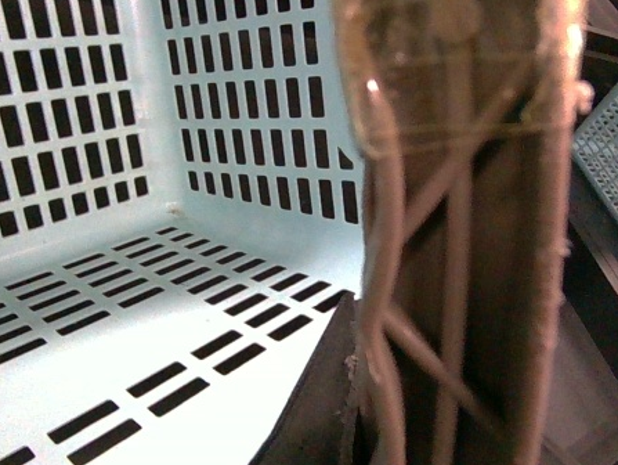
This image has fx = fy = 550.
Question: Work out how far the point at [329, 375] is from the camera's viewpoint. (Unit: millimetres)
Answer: 80 mm

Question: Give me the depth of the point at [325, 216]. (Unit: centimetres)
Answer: 29.5 cm

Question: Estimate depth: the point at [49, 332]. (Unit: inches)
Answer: 10.1 in

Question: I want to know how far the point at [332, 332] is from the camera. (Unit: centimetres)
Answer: 8.9 cm

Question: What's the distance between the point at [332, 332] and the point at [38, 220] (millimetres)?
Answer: 268 mm

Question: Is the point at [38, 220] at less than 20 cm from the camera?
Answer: no

